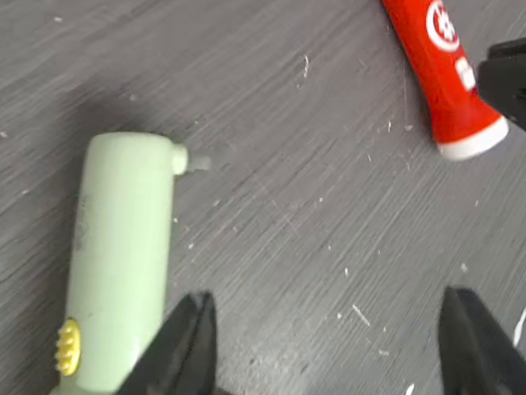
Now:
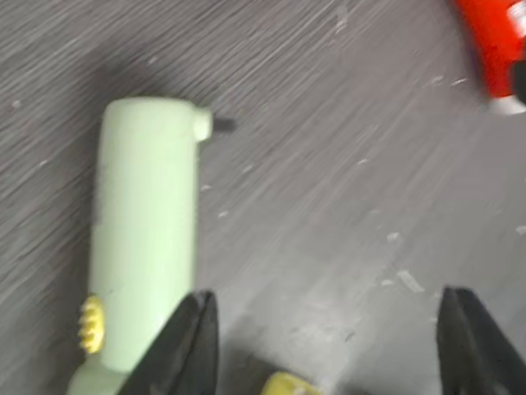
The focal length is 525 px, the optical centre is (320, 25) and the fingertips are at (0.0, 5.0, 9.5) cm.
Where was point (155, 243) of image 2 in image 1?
[133, 269]
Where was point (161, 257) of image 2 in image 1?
[137, 283]
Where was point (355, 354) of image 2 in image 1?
[308, 385]
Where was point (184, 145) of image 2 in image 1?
[163, 178]
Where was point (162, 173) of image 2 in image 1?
[142, 204]
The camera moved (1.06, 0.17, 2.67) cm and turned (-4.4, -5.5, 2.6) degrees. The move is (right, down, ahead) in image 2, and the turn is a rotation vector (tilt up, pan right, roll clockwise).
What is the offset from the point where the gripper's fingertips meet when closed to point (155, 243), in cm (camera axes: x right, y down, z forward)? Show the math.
Match in image 1: (133, 269)
Lens distortion: small
Without the rotation = (133, 269) rotated by (4.4, 5.5, -2.6) degrees = (203, 222)
Disparity in x = 203 − 155 = 48 px
Pixels from centre = 203 − 320 = -117 px
Depth = (focal length × move right − pixels from centre × move ahead) / disparity = (525 × 1.06 − (-117) × 2.67) / 48 = (556.5 − (-312.39)) / 48 = 868.89 / 48 = 18.1 cm
Right of the camera ≈ -5.7 cm
Down from the camera ≈ 7.1 cm
Offset = (right, down, depth) − fingertips = (-5.7, 7.1, 18.1) − (0.0, 5.0, 9.5) = (-5.7, 2.1, 8.6) cm
Would the fingertips close on that exact spot? no
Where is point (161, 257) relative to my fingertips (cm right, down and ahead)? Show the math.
Match in image 1: (137, 283)
Lens distortion: small
Without the rotation = (137, 283) rotated by (4.4, 5.5, -2.6) degrees = (207, 235)
Disparity in x = 207 − 161 = 46 px
Pixels from centre = 207 − 320 = -113 px
Depth = (focal length × move right − pixels from centre × move ahead) / disparity = (525 × 1.06 − (-113) × 2.67) / 46 = (556.5 − (-301.71)) / 46 = 858.21 / 46 = 18.7 cm
Right of the camera ≈ -5.7 cm
Down from the camera ≈ 7.8 cm
Offset = (right, down, depth) − fingertips = (-5.7, 7.8, 18.7) − (0.0, 5.0, 9.5) = (-5.7, 2.8, 9.2) cm
Would the fingertips close on that exact spot? no
